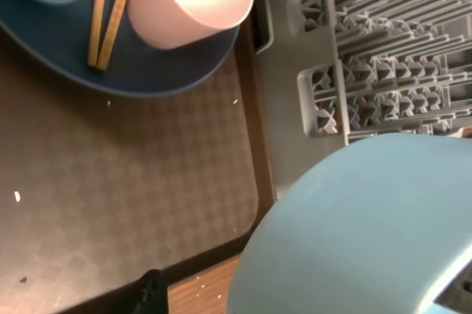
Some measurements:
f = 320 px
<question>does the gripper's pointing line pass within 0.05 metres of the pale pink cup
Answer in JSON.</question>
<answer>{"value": false}</answer>
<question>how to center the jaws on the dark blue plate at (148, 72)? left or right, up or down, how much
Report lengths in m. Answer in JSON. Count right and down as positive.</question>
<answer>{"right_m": -0.064, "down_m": -0.029}</answer>
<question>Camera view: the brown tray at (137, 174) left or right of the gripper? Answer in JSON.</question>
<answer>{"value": "left"}</answer>
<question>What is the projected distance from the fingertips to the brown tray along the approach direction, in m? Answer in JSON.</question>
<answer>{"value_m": 0.173}</answer>
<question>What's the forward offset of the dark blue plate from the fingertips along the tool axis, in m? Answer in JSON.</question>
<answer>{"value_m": 0.203}</answer>
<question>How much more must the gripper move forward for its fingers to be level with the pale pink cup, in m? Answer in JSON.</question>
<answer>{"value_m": 0.173}</answer>
